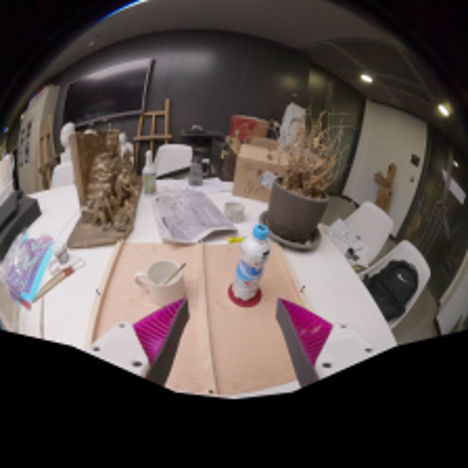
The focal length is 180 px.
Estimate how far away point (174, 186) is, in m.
0.920
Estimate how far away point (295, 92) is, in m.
2.023
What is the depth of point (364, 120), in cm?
257.5
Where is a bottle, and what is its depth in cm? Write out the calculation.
Location: (255, 249)
Opposite edges: (240, 259), (265, 265)
Size in pixels = sqrt((265 - 240)^2 + (265 - 259)^2) = 26 px
Real size: about 5.3 cm
Distance = focal length * real size / size in pixels = 180 * 5.3 / 26 = 36.7 cm
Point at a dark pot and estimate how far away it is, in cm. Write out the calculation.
Location: (293, 216)
Opposite edges: (270, 206), (318, 222)
Size in pixels = sqrt((318 - 270)^2 + (222 - 206)^2) = 51 px
Real size: about 18.5 cm
Distance = focal length * real size / size in pixels = 180 * 18.5 / 51 = 65.3 cm
